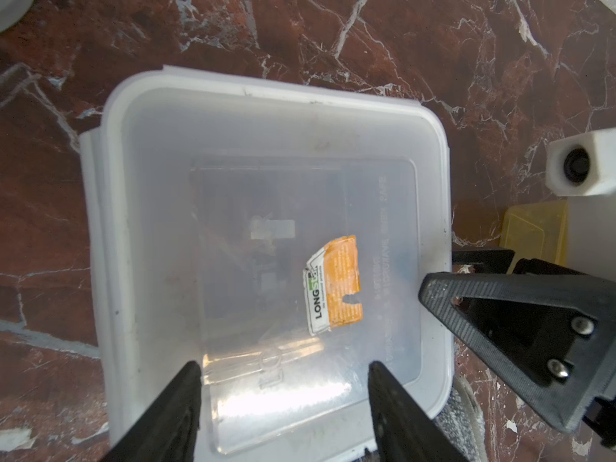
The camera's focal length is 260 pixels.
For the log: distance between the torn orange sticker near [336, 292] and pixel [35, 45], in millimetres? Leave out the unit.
209
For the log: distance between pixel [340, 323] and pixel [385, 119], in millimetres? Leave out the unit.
108
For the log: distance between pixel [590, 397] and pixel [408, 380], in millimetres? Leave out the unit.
76
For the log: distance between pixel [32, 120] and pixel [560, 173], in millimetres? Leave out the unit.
308
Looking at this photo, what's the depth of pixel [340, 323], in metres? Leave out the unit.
0.146
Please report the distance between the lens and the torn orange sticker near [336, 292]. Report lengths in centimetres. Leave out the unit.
14.6
